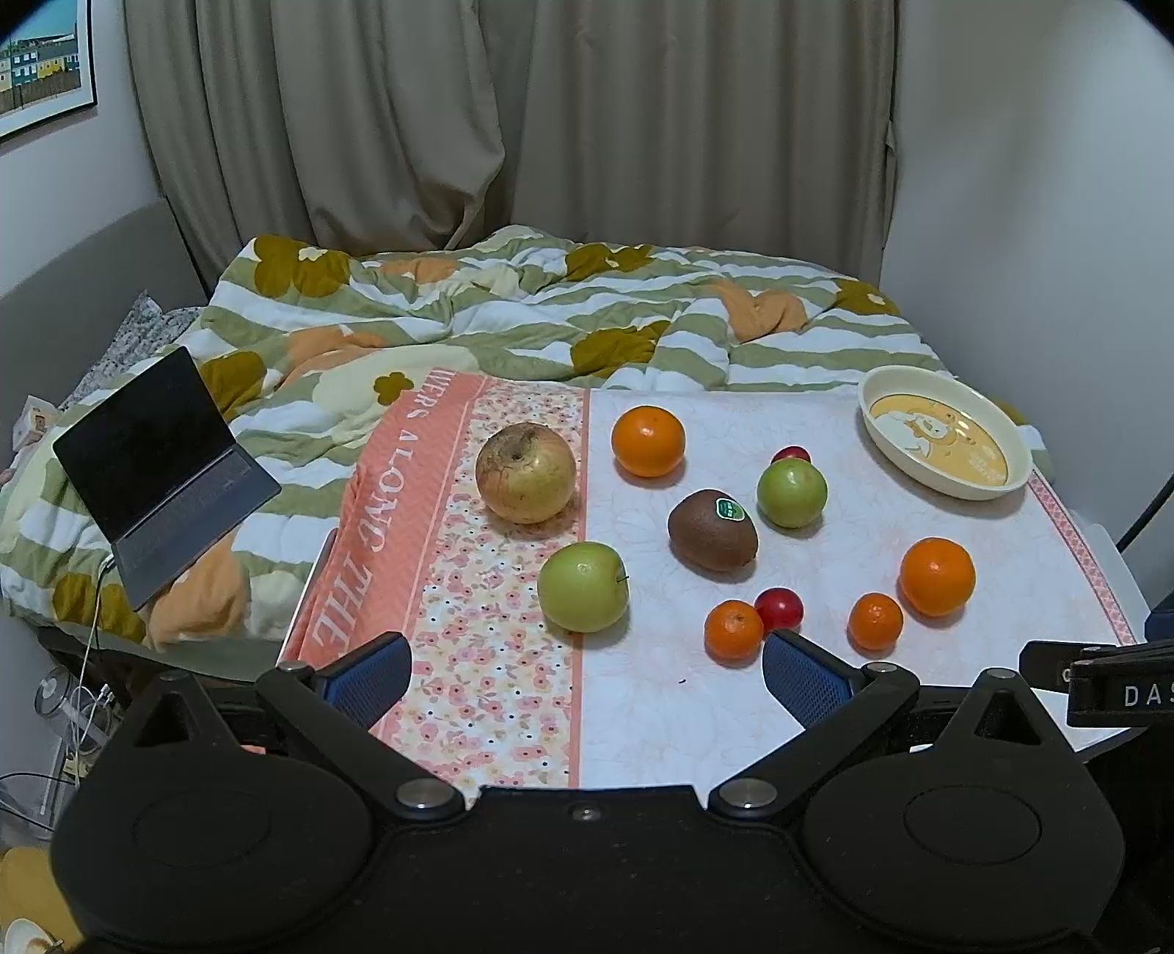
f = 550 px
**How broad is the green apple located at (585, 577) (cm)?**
approximately 5.2 cm

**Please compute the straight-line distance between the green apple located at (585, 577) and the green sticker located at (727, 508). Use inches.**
approximately 4.4 in

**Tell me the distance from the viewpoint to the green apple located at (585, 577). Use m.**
approximately 0.314 m

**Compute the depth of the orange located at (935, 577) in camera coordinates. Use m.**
approximately 0.317 m

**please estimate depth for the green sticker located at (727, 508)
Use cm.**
approximately 35.8 cm

